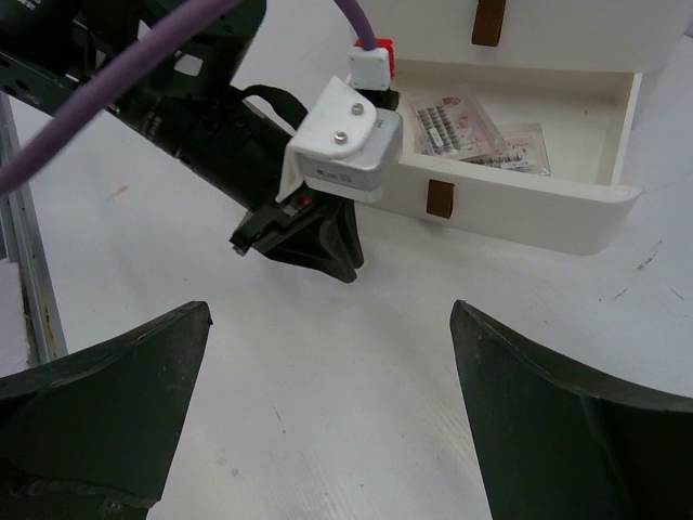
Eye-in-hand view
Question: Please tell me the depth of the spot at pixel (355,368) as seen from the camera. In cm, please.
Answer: roughly 34.6 centimetres

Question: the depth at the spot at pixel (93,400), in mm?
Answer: roughly 84 millimetres

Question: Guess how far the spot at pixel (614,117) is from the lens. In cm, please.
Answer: roughly 36.9 centimetres

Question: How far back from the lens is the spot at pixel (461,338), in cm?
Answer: roughly 14.0 centimetres

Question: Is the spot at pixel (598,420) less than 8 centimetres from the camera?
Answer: yep

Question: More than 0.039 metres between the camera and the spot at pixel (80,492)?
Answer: yep

